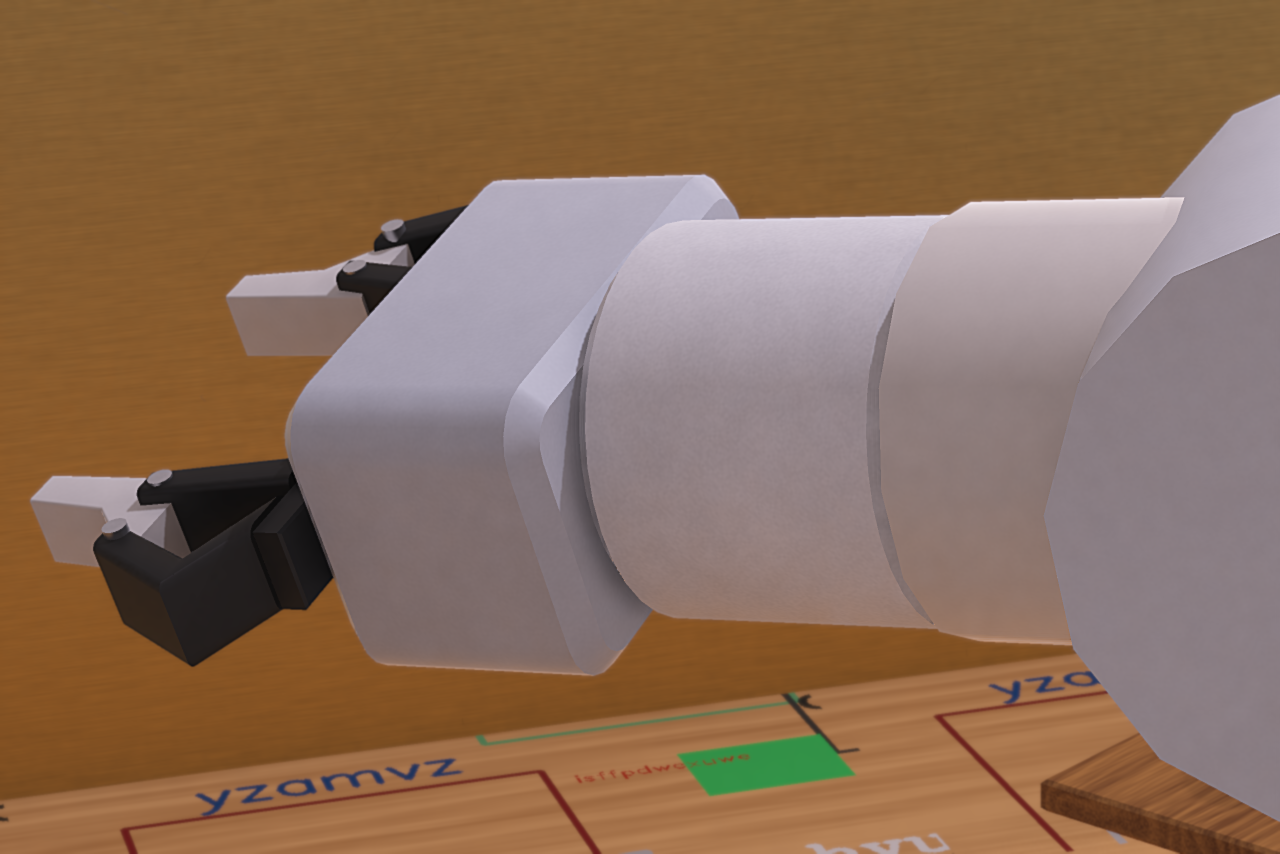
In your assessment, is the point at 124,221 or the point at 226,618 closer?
the point at 226,618

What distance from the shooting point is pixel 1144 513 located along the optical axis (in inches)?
20.99

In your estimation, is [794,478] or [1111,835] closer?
[794,478]

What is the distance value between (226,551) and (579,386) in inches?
2.64

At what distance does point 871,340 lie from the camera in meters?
0.582

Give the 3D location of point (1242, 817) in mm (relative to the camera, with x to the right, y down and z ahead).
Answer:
(135, 88, 835)

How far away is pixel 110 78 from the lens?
41.84 inches

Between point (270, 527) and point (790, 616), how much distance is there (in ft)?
0.292

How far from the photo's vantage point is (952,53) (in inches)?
44.63

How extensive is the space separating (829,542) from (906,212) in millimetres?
563

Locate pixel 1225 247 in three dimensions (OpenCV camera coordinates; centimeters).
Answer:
(8.2, -2.5, 52.3)

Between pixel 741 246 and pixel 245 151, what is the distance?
492 millimetres

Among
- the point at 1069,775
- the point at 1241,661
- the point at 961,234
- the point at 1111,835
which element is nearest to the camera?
the point at 1241,661

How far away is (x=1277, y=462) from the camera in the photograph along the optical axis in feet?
1.726

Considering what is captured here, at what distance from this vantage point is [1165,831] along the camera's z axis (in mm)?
836

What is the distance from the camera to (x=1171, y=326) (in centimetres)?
52.4

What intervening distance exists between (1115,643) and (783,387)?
76 millimetres

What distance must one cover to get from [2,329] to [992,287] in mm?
554

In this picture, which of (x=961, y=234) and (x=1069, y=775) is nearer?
(x=961, y=234)

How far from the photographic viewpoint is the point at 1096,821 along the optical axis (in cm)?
84.9

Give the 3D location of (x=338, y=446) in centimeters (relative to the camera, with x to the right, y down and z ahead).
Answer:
(-5.0, 0.3, 61.4)

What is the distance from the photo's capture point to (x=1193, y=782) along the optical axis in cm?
85.4

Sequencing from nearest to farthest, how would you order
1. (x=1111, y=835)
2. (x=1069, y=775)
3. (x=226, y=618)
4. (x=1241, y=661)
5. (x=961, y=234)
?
(x=1241, y=661)
(x=961, y=234)
(x=226, y=618)
(x=1069, y=775)
(x=1111, y=835)
